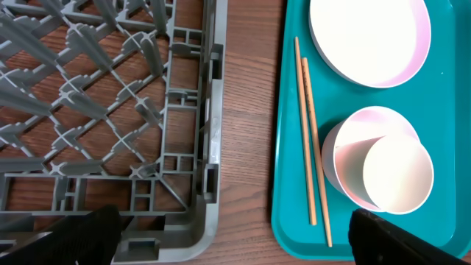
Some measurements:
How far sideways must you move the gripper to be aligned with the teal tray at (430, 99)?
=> Right 29.2 cm.
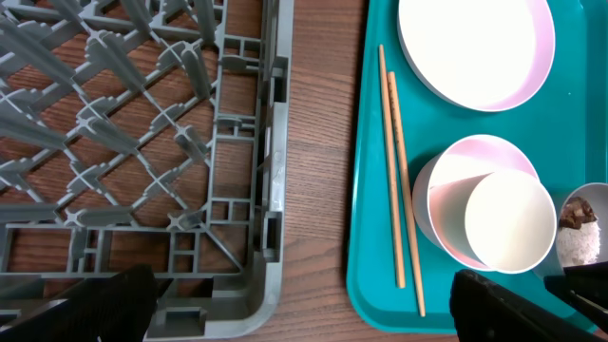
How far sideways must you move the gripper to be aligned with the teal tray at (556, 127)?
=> Right 29.3 cm.
